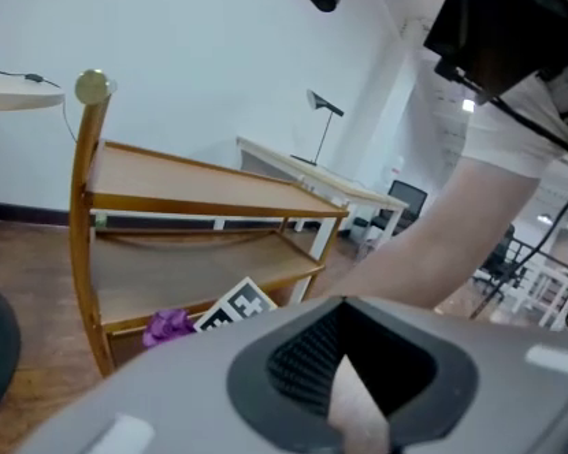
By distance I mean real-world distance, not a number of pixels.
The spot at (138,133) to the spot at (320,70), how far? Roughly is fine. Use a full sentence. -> Taking depth into account, the spot at (138,133) and the spot at (320,70) are 135 cm apart.
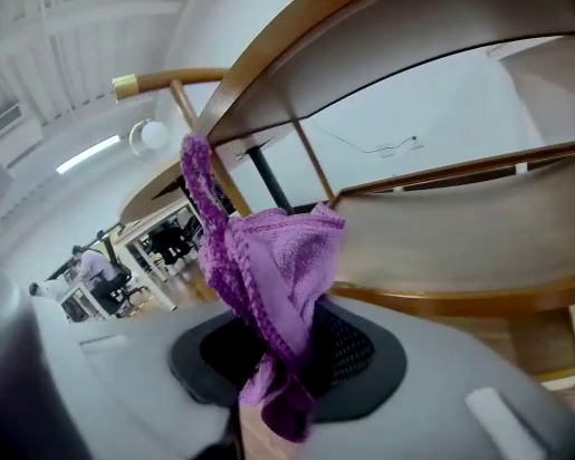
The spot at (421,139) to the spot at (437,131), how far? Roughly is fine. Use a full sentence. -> Taking depth into account, the spot at (421,139) and the spot at (437,131) are 10 cm apart.
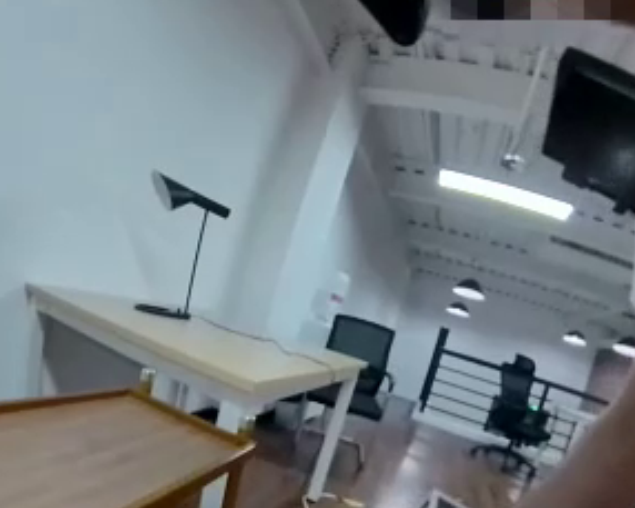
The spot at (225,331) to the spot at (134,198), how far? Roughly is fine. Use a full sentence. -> Taking depth into account, the spot at (225,331) and the spot at (134,198) are 66 cm apart.
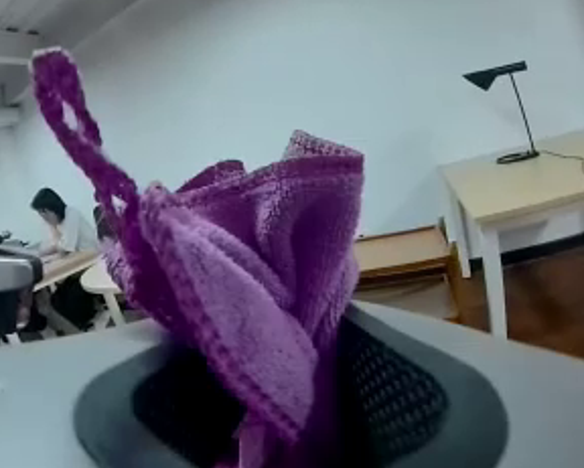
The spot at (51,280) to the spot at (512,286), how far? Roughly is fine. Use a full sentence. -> Taking depth into account, the spot at (51,280) and the spot at (512,286) are 261 cm apart.
